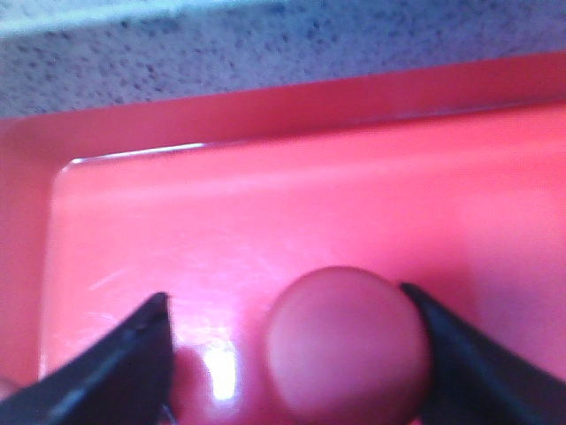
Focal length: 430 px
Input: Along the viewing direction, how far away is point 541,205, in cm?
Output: 17.5 cm
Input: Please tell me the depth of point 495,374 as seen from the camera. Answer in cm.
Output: 7.2 cm
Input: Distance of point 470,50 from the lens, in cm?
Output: 13.3 cm
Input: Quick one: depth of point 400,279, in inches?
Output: 6.8 in
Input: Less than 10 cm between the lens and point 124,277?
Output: nope
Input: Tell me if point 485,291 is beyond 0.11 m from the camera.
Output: yep
